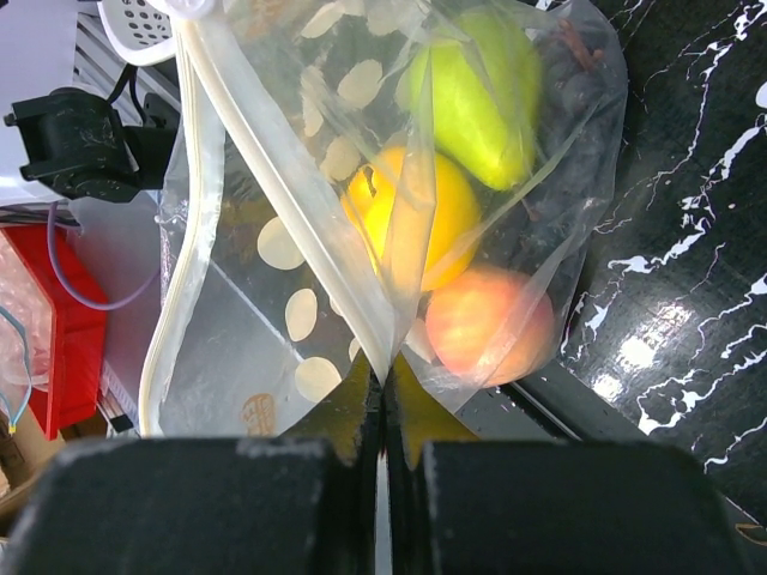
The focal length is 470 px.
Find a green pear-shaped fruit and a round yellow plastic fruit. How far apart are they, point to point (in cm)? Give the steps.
Green pear-shaped fruit: pixel (485, 72), depth ≈ 21.1 cm
Round yellow plastic fruit: pixel (453, 203), depth ≈ 22.9 cm
Offset across the image ≈ 5.7 cm
Depth offset = 22.9 - 21.1 = 1.8 cm
Distance = √(offset across the image² + depth offset²) = √(5.7² + 1.8²) = 6.0 cm
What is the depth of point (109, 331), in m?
0.72
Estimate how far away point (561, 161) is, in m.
0.25
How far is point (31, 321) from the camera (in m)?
0.69
